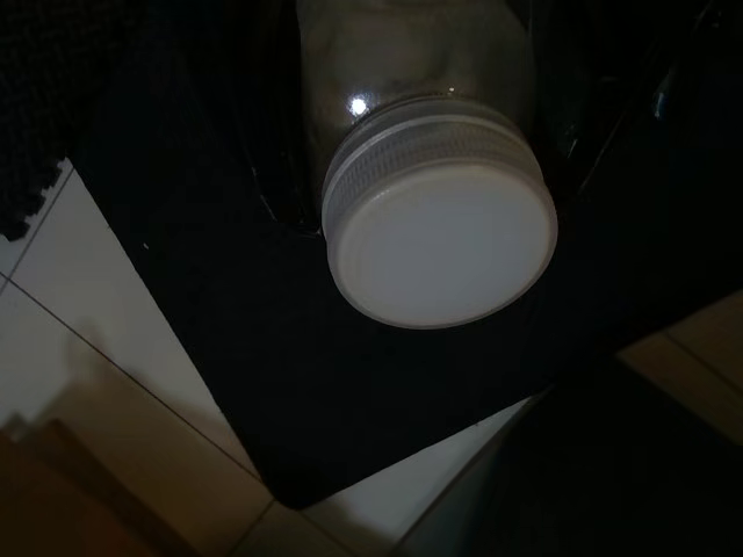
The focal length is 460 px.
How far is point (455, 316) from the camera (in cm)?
7.9
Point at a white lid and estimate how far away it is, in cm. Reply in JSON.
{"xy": [439, 221], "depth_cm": 6.4}
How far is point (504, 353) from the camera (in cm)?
60.5
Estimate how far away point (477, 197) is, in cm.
6.2
